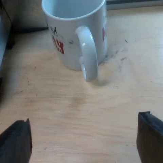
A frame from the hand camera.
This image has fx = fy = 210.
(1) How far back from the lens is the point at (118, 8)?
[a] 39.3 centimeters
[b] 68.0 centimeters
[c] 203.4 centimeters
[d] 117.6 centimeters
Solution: [a] 39.3 centimeters
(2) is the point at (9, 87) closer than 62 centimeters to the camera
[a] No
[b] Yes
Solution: [b] Yes
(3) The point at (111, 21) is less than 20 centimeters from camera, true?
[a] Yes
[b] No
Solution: [b] No
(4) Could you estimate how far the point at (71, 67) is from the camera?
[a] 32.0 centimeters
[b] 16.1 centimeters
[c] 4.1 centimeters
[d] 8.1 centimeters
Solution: [a] 32.0 centimeters
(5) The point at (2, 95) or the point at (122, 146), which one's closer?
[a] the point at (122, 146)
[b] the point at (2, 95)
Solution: [a] the point at (122, 146)
